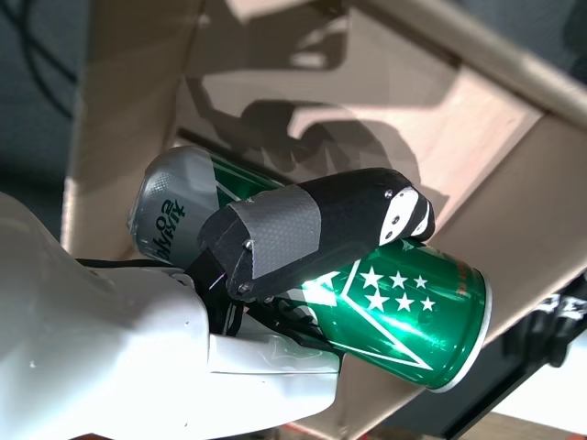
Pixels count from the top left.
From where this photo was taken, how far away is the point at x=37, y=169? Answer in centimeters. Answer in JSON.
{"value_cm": 25.3}

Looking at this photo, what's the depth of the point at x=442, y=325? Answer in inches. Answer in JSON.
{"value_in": 4.6}

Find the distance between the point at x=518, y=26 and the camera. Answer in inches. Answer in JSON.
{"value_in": 6.9}

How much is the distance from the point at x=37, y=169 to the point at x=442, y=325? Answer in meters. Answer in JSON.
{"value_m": 0.278}

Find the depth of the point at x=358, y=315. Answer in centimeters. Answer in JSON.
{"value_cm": 12.0}

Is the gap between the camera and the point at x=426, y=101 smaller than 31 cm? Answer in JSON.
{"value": true}

